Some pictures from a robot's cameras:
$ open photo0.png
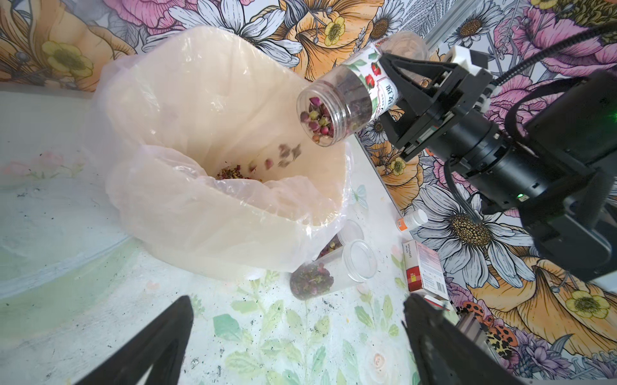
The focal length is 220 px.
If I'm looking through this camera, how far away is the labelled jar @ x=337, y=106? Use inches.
8.5 inches
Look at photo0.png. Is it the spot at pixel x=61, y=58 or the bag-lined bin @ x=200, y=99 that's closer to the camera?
the bag-lined bin @ x=200, y=99
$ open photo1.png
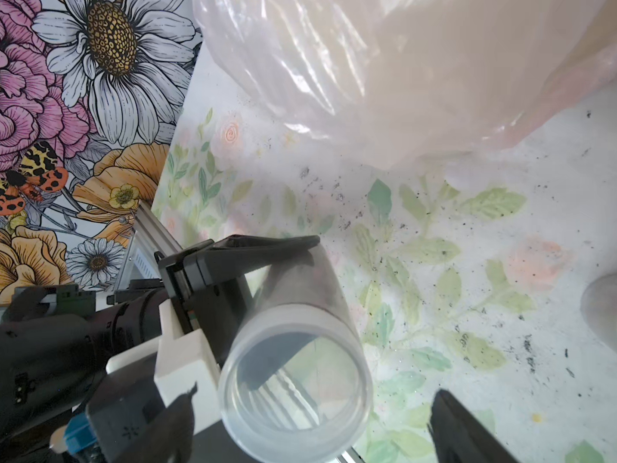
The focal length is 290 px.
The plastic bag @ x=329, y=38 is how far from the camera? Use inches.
3.8 inches
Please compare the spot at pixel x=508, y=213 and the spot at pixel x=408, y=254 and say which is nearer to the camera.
the spot at pixel x=508, y=213
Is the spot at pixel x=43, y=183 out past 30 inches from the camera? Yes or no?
no
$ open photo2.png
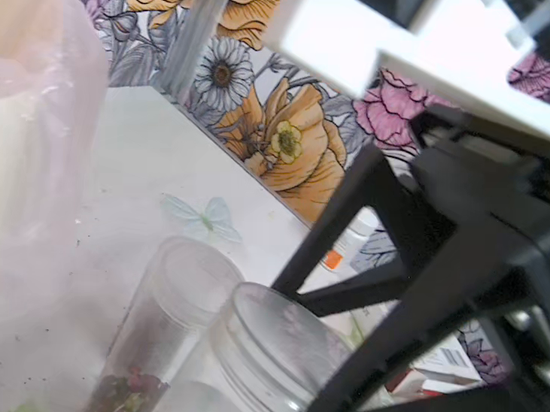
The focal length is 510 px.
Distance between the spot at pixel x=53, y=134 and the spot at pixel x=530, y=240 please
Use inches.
5.7 inches
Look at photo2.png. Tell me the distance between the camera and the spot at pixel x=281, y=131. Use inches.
34.2 inches
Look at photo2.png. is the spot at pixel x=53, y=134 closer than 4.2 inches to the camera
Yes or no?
no
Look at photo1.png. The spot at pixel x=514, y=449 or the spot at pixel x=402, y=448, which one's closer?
the spot at pixel x=514, y=449
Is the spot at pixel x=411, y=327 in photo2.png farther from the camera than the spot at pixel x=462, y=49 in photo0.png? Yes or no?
no
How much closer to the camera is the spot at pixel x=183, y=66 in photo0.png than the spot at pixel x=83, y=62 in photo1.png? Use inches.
10.8 inches
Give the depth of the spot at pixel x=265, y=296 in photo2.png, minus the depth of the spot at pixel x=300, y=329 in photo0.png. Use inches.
-7.4 inches
